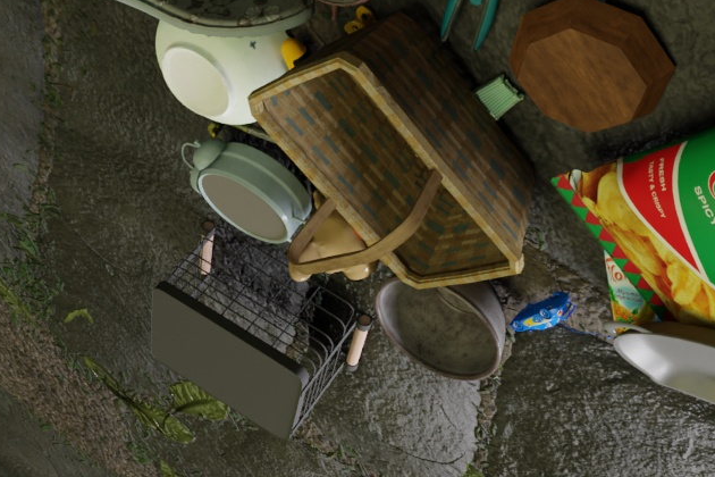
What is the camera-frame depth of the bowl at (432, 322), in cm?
107.8
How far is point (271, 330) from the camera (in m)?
1.181
